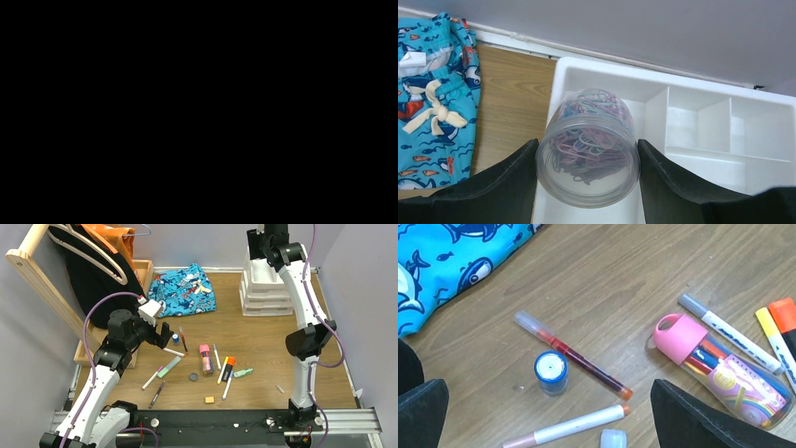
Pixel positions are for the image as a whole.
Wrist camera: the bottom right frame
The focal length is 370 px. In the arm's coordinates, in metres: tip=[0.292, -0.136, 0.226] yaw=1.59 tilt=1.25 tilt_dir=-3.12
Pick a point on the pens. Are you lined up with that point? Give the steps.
Pens: pixel (566, 427)
Spot straight below the gripper: (561, 444)
Offset right in the image ≈ 0.005 m
Offset up in the image ≈ 0.014 m
Image right, in the arm's axes = (cos(yaw), sin(yaw)) = (cos(1.59), sin(1.59)) = (-0.019, 1.000)
Image up, in the arm's axes = (-sin(yaw), cos(yaw)) = (-1.000, -0.019)
Move = offset right × image right + offset up × image up = 0.005 × (-0.019, 1.000) + 0.014 × (-1.000, -0.019) = (-0.014, 0.005) m
Goal = tip + move = (0.292, -0.136) + (-0.014, 0.005) = (0.278, -0.131) m
Length of the move = √((-0.014)² + 0.005²) = 0.015 m
Lined up (within 0.02 m)? 0.015 < 0.02, so yes
